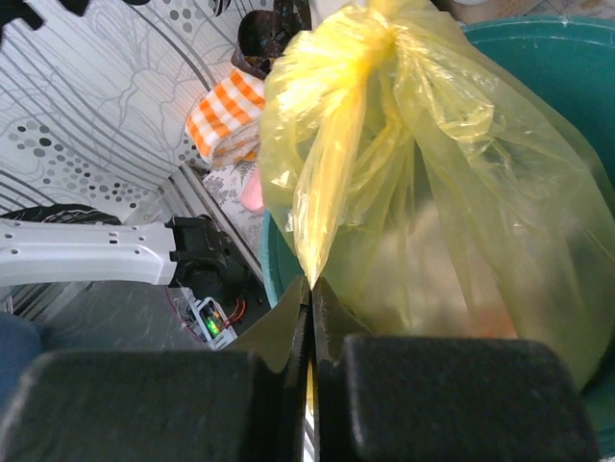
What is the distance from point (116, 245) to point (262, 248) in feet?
0.724

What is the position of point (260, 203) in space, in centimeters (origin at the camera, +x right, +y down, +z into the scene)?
(-7.6, -5.2, 59.5)

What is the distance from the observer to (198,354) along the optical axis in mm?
34

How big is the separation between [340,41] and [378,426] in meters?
0.146

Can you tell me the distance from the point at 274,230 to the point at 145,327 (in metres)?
0.490

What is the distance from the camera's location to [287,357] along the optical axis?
7.2 centimetres

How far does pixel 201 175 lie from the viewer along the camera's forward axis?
75.4 cm

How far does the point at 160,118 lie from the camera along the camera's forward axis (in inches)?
27.41

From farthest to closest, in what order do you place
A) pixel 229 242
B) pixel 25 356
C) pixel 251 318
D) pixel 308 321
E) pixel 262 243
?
1. pixel 25 356
2. pixel 229 242
3. pixel 251 318
4. pixel 262 243
5. pixel 308 321

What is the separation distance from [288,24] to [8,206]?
1.881 feet

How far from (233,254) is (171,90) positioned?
33.2cm

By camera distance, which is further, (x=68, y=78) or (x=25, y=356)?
(x=25, y=356)

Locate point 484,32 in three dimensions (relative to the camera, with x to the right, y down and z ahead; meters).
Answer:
(0.116, -0.134, 0.243)

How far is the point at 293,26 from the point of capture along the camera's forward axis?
61.6 cm

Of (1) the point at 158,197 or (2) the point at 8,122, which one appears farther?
(1) the point at 158,197

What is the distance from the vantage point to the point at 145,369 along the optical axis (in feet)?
0.110

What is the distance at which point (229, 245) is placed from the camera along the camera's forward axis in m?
0.596

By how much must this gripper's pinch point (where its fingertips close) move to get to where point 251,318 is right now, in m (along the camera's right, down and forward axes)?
(-0.083, 0.100, 0.391)

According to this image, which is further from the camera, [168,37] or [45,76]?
[168,37]

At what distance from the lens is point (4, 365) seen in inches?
24.75

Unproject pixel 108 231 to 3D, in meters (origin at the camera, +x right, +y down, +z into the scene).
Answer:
(-0.208, -0.005, 0.385)

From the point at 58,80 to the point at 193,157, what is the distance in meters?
0.271

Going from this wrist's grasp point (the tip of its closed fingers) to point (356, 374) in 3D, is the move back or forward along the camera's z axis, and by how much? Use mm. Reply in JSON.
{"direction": "back", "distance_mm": 116}

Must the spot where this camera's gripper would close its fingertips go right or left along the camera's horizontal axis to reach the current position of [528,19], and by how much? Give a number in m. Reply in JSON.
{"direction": "right", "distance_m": 0.134}

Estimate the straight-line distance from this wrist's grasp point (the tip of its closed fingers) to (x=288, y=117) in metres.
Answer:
0.066

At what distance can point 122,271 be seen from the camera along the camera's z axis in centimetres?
39.0

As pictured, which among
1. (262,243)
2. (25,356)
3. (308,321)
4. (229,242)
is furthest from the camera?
(25,356)
